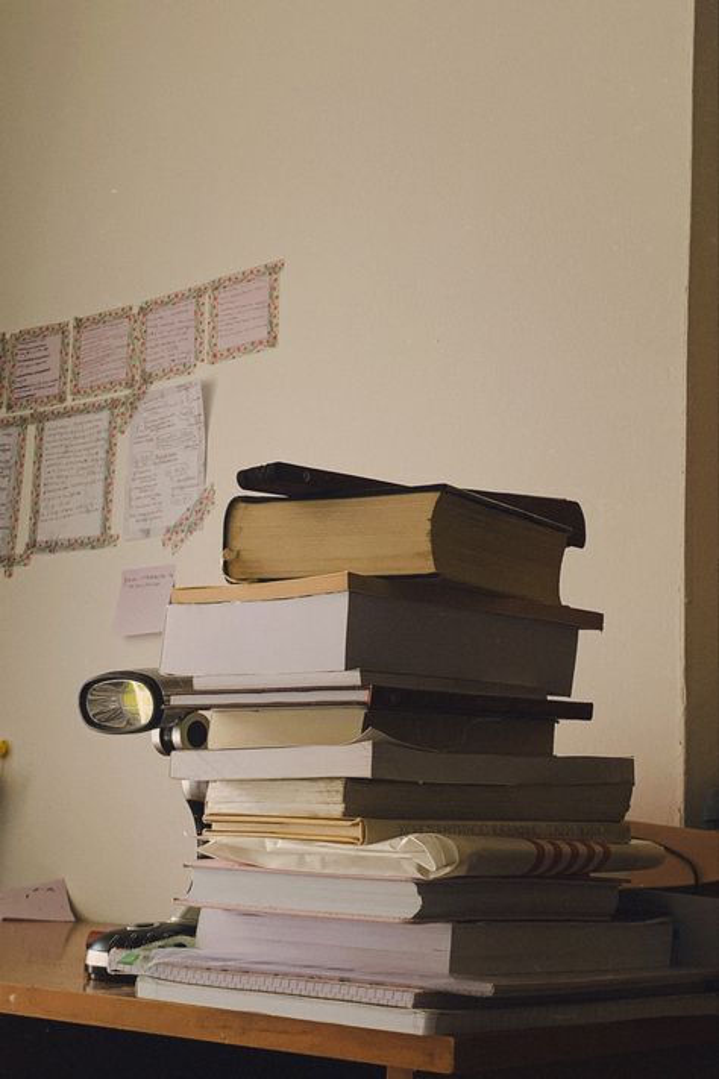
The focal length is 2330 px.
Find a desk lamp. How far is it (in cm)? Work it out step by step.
Position in the image: (167, 736)
Edge pixels: (128, 979), (149, 670)
Span in pixels = sqrt((149 - 128)**2 + (979 - 670)**2) = 310 px
Real span ~ 24.3 cm
Depth = focal length * real span / span in pixels = 2330 * 24.3 / 310 = 182.6 cm
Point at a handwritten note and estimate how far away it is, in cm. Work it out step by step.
Position in the image: (164, 459)
Edge pixels: (146, 537), (181, 384)
Span in pixels = sqrt((181 - 146)**2 + (537 - 384)**2) = 157 px
Real span ~ 17.6 cm
Depth = focal length * real span / span in pixels = 2330 * 17.6 / 157 = 261.2 cm
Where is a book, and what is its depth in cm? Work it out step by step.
Position in the image: (437, 943)
Edge pixels: (196, 938), (669, 947)
Span in pixels = sqrt((669 - 196)**2 + (947 - 938)**2) = 473 px
Real span ~ 31.0 cm
Depth = focal length * real span / span in pixels = 2330 * 31.0 / 473 = 152.7 cm
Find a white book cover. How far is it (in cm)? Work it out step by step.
Position in the image: (398, 767)
Edge pixels: (170, 762), (630, 771)
Span in pixels = sqrt((630 - 170)**2 + (771 - 762)**2) = 460 px
Real span ~ 30.5 cm
Depth = focal length * real span / span in pixels = 2330 * 30.5 / 460 = 154.5 cm
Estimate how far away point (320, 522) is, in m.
1.564
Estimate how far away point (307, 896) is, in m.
1.524
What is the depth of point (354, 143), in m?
2.412
